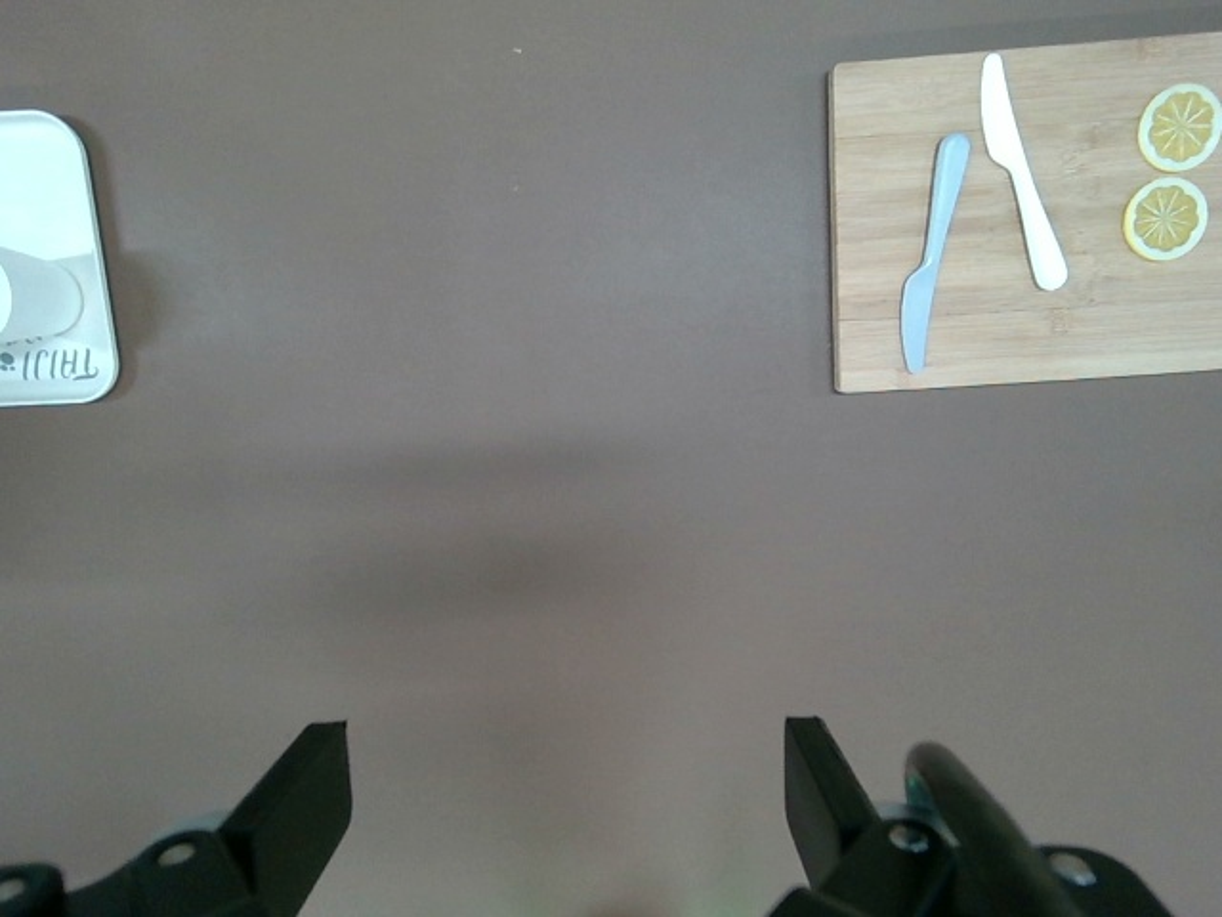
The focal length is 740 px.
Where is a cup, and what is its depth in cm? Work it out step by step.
Position in the image: (41, 295)
Edge pixels: (41, 260), (41, 337)
Size in the image = 337 - 260 = 77 px
Real size ≈ 5.9 cm
Distance = focal length * real size / size in the image = 740 * 5.9 / 77 = 56.7 cm
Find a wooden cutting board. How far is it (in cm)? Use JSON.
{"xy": [1131, 316], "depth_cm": 55.6}
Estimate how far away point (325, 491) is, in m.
0.606
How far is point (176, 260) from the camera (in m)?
0.579
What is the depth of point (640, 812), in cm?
64.4
